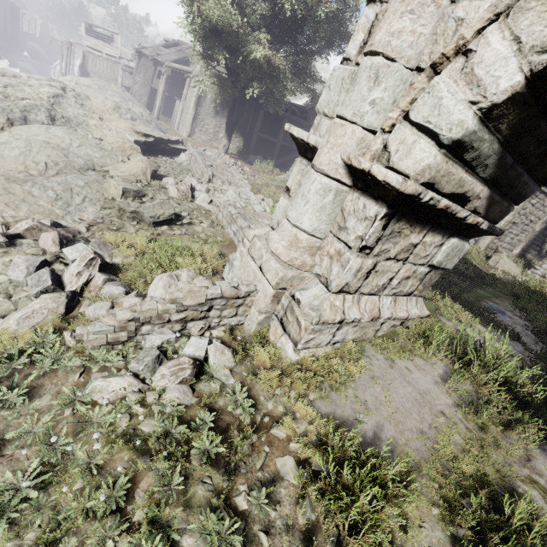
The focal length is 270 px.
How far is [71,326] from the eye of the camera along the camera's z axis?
3.71 m

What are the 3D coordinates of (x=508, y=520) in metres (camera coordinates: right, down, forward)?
(2.26, 2.37, 2.62)

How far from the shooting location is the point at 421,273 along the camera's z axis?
4.41 metres

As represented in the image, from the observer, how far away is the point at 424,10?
2596mm

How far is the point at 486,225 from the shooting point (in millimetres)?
3895

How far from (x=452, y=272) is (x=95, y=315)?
956cm

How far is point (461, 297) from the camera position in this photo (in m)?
6.18

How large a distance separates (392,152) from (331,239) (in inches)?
47.2

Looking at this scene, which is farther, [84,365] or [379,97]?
[84,365]

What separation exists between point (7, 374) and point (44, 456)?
1115 millimetres

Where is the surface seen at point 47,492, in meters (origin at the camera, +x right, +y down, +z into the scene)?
(-1.82, 1.77, 2.20)

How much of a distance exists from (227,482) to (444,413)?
281 cm

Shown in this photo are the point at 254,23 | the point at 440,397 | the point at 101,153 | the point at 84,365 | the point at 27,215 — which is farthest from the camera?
the point at 254,23

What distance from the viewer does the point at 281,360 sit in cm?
373

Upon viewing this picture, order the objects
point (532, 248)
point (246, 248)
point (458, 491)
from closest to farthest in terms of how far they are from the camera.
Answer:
point (458, 491)
point (246, 248)
point (532, 248)

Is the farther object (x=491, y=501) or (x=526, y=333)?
(x=526, y=333)

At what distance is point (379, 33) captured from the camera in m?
2.81

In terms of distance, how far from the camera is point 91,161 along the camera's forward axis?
8.84m

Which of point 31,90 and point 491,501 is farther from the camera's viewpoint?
point 31,90

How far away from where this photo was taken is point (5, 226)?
5137 millimetres

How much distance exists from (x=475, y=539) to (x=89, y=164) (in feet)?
37.2

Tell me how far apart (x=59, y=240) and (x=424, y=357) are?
6439 millimetres

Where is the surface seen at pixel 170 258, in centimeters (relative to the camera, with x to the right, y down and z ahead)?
(-187, -27, 496)
